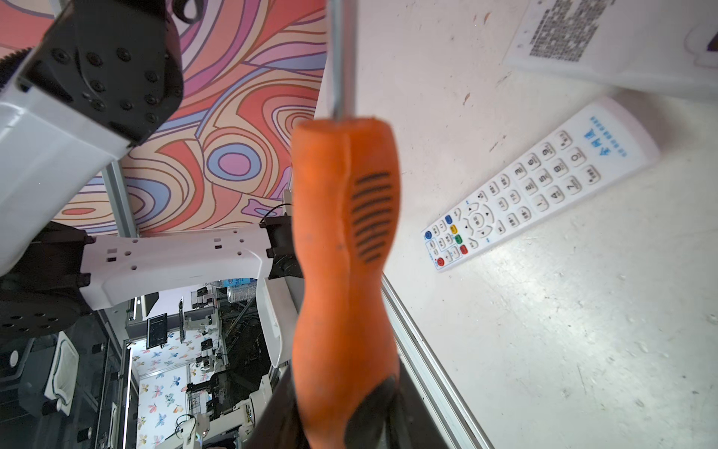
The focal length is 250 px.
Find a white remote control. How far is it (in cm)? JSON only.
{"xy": [602, 145], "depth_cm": 15.7}
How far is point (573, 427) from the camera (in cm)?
19.6
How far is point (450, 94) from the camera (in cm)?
26.6
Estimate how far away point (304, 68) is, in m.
0.534
